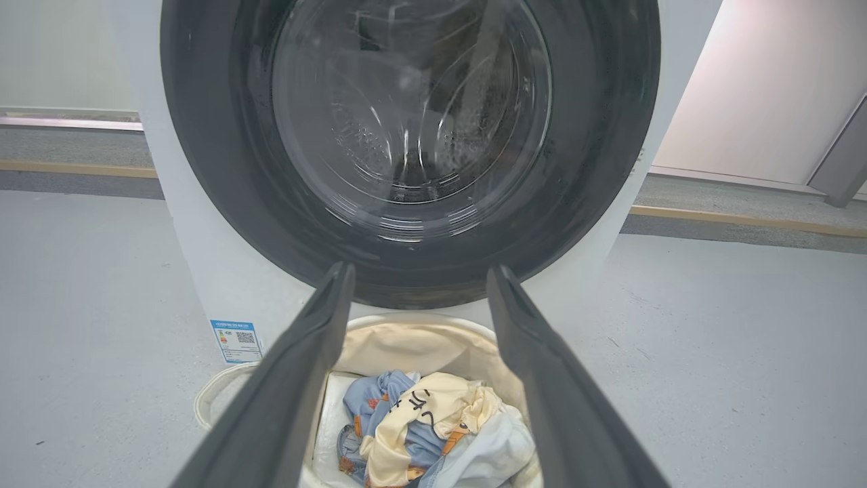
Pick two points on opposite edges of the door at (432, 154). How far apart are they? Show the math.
True span ≈ 47.2 cm
Endpoints: (185, 154), (637, 154)
Span in the image = 637 - 185 = 452 px
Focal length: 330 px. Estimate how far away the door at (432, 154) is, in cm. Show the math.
Depth = focal length × true span / span in the image = 330 × 47.2 / 452 = 34.5 cm
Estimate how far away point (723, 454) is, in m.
0.550
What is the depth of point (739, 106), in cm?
122.1
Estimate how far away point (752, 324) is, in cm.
84.1
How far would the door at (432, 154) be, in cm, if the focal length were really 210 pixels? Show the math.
Depth = focal length × true span / span in the image = 210 × 47.2 / 452 = 21.9 cm
